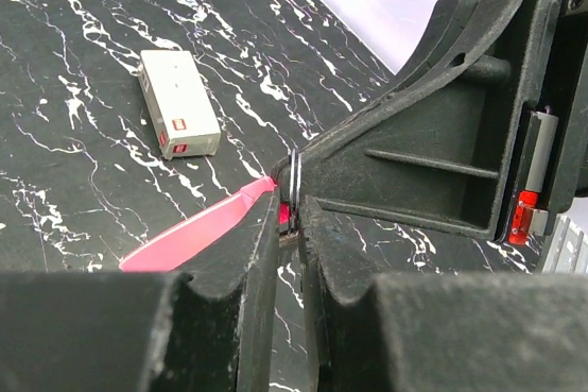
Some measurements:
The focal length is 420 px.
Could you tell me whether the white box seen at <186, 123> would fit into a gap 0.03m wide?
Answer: no
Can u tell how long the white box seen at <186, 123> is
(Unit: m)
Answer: 0.12m
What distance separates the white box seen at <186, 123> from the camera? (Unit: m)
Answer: 0.40m
